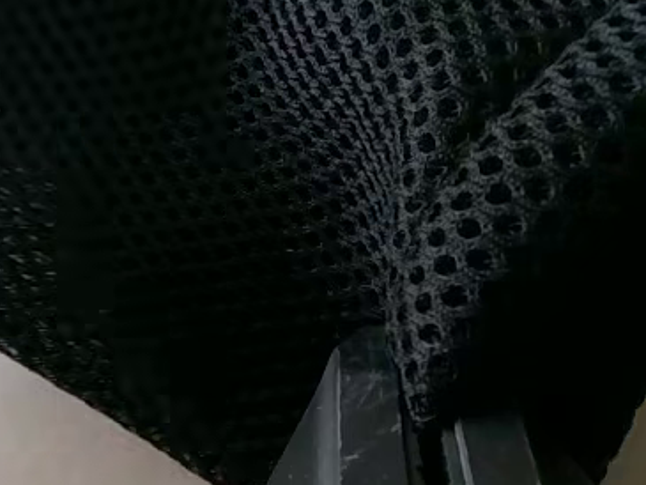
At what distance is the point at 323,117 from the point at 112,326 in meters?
0.047

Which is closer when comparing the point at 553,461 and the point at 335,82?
the point at 553,461

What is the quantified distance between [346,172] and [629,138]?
0.159ft

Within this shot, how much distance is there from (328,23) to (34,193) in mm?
56

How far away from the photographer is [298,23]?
12.0cm

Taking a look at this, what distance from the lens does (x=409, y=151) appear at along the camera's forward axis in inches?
3.53

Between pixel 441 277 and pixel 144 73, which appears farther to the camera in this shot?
pixel 144 73

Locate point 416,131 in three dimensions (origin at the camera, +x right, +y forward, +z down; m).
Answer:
(0.012, 0.090, -0.014)

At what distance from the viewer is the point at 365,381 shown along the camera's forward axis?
7.1cm

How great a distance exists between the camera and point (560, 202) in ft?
0.221

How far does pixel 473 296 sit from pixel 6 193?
87 mm

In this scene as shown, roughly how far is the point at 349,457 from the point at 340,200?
56 mm

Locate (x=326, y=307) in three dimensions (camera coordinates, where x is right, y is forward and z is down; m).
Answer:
(0.001, 0.106, 0.010)

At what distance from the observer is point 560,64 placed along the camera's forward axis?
0.079m

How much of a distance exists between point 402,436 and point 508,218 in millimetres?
23

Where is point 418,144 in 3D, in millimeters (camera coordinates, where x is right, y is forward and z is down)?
(12, 89, -12)

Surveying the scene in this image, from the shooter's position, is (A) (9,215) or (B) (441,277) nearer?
(B) (441,277)

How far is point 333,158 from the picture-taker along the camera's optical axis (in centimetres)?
11.3

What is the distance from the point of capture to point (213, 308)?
10.7cm

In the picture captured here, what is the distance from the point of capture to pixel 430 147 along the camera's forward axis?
87 millimetres

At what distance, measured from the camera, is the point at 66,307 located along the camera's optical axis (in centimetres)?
10.7
